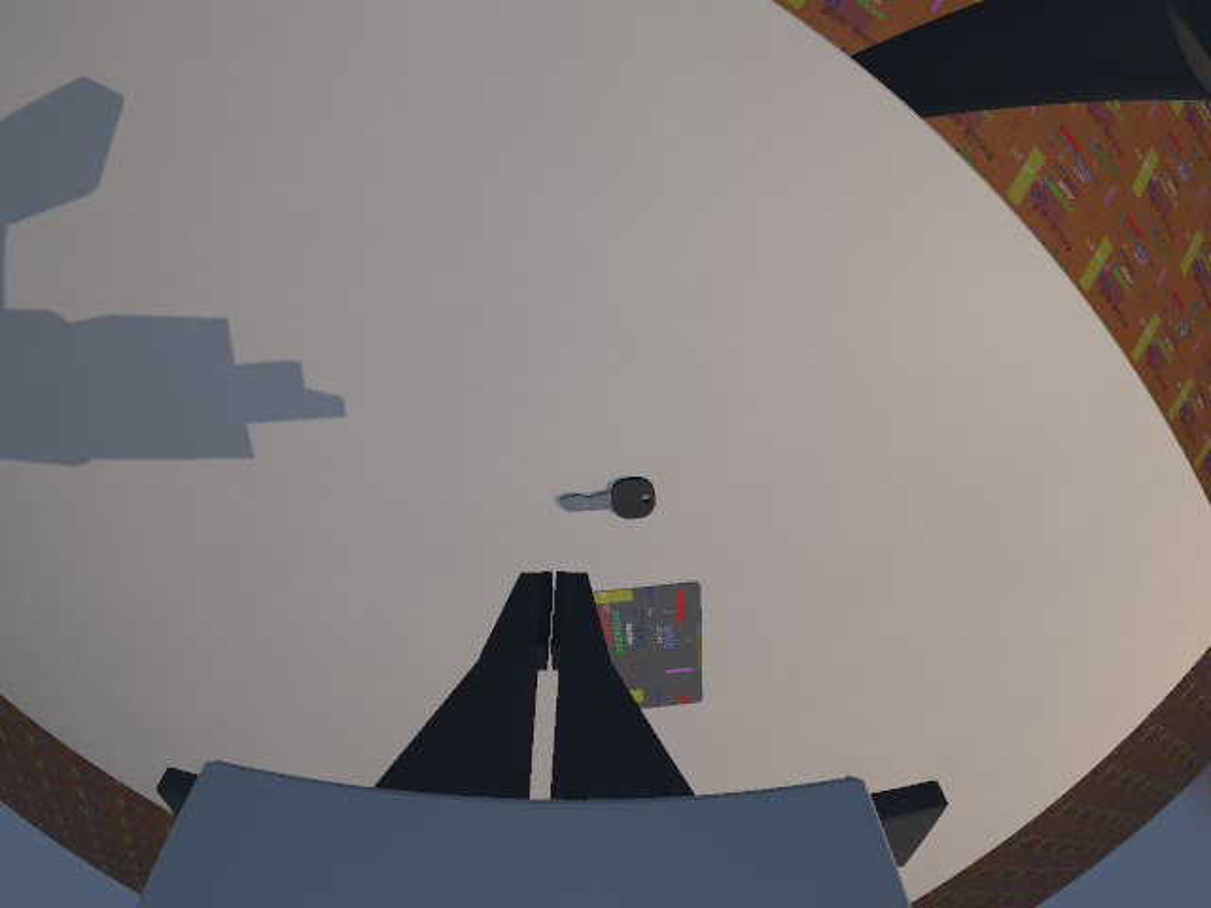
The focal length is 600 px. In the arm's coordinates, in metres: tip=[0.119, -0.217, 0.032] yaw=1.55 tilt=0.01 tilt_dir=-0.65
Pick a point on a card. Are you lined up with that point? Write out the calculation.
Card: at (655, 640)
Where the gripper would land: (569, 424)
Gap right in the picture ≈ 0.039 m
Gap up in the picture ≈ -0.115 m
Picture right, in the arm's axes = (cos(yaw), sin(yaw)) = (cos(1.55), sin(1.55)) = (0.021, 1.000)
Picture up, in the arm's axes = (-sin(yaw), cos(yaw)) = (-1.000, 0.021)
Move = gap right × picture right + gap up × picture up = 0.039 × (0.021, 1.000) + (-0.115) × (-1.000, 0.021) = (0.116, 0.037) m
Target = tip + move = (0.119, -0.217) + (0.116, 0.037) = (0.235, -0.180) m
Distance to move = √(0.116² + 0.037²) = 0.122 m
Lined up (within 0.02 m)? 0.122 ≥ 0.02, so no
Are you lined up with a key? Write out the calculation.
Key: at (615, 498)
Where the gripper would land: (569, 424)
Gap right in the picture ≈ 0.019 m
Gap up in the picture ≈ -0.032 m
Picture right, in the arm's axes = (cos(yaw), sin(yaw)) = (cos(1.55), sin(1.55)) = (0.021, 1.000)
Picture up, in the arm's axes = (-sin(yaw), cos(yaw)) = (-1.000, 0.021)
Move = gap right × picture right + gap up × picture up = 0.019 × (0.021, 1.000) + (-0.032) × (-1.000, 0.021) = (0.032, 0.018) m
Target = tip + move = (0.119, -0.217) + (0.032, 0.018) = (0.151, -0.199) m
Distance to move = √(0.032² + 0.018²) = 0.037 m
Lined up (within 0.02 m)? 0.037 ≥ 0.02, so no
